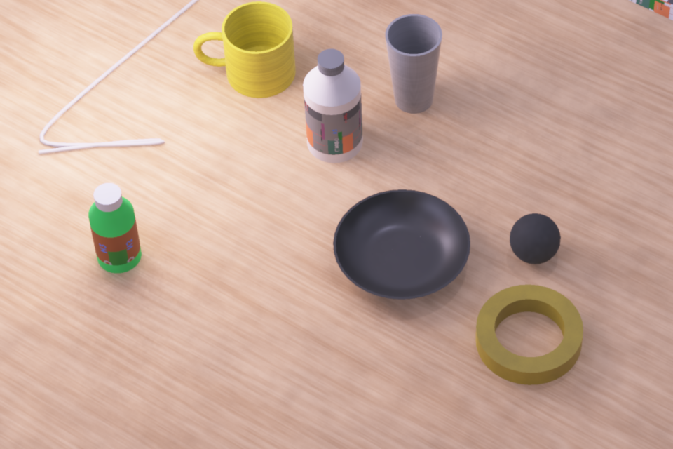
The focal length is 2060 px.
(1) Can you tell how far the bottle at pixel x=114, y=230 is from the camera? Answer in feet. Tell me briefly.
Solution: 7.4 feet from the camera.
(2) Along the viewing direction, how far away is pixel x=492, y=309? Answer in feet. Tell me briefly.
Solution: Roughly 7.4 feet from the viewpoint.
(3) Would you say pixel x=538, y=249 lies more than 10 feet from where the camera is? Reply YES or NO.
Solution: NO
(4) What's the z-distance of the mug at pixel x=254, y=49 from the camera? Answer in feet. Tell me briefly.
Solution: 8.3 feet or so.
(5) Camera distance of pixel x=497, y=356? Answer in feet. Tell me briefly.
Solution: The depth is 7.2 feet.
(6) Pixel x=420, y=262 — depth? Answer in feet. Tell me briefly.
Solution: Roughly 7.6 feet from the viewpoint.
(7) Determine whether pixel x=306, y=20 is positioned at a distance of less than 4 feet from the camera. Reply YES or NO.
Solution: NO
